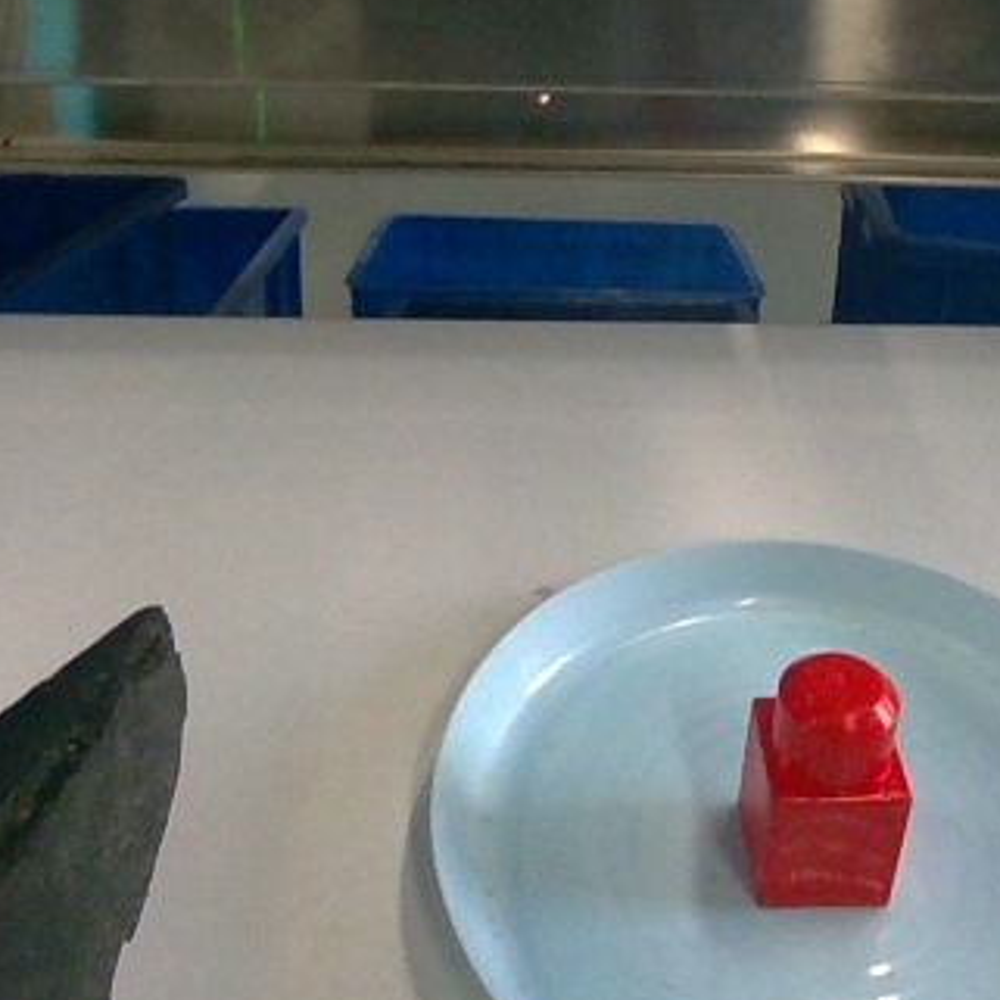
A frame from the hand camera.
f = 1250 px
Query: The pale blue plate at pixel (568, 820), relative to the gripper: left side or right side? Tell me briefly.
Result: Left, no doubt.
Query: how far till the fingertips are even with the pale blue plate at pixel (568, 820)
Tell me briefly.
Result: About 138 mm along the axis.
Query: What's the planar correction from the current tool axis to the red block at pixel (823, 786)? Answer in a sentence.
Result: Go 40 mm right and 149 mm down.
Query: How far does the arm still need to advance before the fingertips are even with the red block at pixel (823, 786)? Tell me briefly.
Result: Close to 119 mm.
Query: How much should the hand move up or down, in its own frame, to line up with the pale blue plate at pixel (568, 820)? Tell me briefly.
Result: A correction of 183 mm down.
